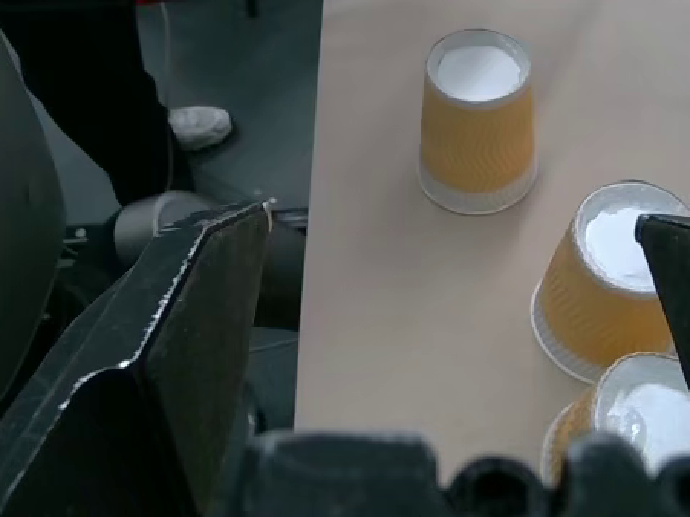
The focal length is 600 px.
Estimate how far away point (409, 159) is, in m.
0.382
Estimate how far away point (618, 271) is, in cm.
24.2
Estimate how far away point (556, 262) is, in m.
0.278
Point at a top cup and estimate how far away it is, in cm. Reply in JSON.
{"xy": [476, 169], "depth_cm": 31.9}
